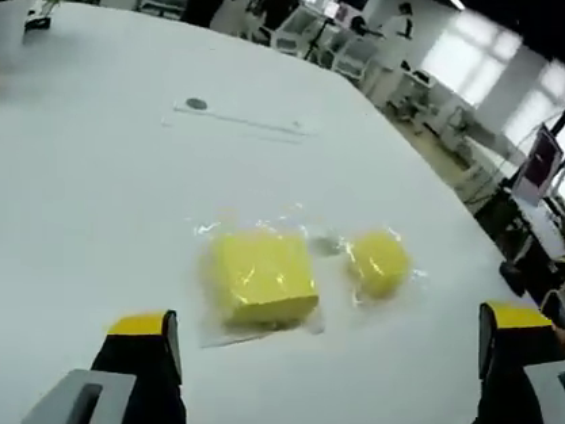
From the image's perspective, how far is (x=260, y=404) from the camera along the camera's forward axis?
0.195 meters

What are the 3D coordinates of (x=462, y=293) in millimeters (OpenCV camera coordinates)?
(296, 148, 403)

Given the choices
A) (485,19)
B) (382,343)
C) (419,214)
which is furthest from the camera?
(485,19)

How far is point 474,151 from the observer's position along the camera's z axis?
1.767 metres

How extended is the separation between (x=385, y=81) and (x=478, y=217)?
10.506ft

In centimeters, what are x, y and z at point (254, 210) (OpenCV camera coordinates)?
(-3.5, -0.1, 35.0)

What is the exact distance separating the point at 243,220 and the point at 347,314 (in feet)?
0.519

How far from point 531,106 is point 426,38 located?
2638 mm

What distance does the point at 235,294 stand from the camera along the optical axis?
219 millimetres

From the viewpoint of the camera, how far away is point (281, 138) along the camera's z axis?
0.504 m

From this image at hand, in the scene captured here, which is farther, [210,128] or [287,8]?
[287,8]

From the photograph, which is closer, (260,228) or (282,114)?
(260,228)

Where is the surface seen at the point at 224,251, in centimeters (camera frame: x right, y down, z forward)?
(-5.0, 3.4, 24.3)

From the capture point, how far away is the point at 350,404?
0.717 ft

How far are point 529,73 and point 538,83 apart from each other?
24.8cm

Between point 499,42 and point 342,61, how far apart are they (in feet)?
11.218

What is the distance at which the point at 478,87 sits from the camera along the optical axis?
376.9cm

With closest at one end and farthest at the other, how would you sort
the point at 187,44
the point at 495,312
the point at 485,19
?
the point at 495,312 < the point at 187,44 < the point at 485,19

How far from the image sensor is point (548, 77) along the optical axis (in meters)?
2.700

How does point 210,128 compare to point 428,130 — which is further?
point 428,130

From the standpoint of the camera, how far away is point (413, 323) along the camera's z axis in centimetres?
32.1

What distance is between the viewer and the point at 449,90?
4114 mm

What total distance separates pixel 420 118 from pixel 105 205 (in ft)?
15.607
